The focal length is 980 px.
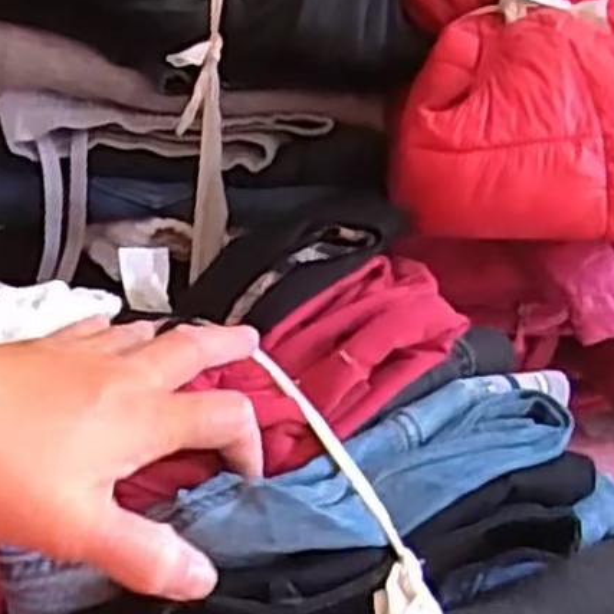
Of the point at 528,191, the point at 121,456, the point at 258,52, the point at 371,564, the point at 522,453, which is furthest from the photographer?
the point at 258,52

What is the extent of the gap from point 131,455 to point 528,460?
0.179 meters

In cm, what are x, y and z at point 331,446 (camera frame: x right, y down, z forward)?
(1.0, 5.8, 41.3)

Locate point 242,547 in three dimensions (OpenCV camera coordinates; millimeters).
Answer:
(-23, 85, 354)

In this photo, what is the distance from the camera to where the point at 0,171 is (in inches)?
24.27

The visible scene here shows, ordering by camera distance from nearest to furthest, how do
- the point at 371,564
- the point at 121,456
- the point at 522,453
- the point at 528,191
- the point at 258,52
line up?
the point at 121,456, the point at 371,564, the point at 522,453, the point at 528,191, the point at 258,52

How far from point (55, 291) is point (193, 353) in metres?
0.089

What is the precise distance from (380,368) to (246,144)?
9.27 inches

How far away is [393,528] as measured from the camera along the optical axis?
392 mm

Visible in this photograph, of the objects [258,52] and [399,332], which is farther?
[258,52]

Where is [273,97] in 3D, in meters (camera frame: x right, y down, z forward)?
(-0.021, -0.133, 0.621)

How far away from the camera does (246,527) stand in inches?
13.97

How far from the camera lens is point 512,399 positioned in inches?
17.75

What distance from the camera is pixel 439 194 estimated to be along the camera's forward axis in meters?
0.531

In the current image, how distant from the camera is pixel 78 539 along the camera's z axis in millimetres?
311

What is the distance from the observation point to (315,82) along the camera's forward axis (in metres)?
0.618

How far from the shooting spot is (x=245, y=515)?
356 millimetres

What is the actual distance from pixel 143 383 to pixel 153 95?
0.940 ft

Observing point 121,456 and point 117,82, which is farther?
point 117,82

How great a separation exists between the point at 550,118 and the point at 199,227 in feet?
0.775

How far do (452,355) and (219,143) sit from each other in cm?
22.9

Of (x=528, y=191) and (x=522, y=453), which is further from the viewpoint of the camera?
(x=528, y=191)

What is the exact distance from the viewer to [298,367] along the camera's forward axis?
1.473 ft
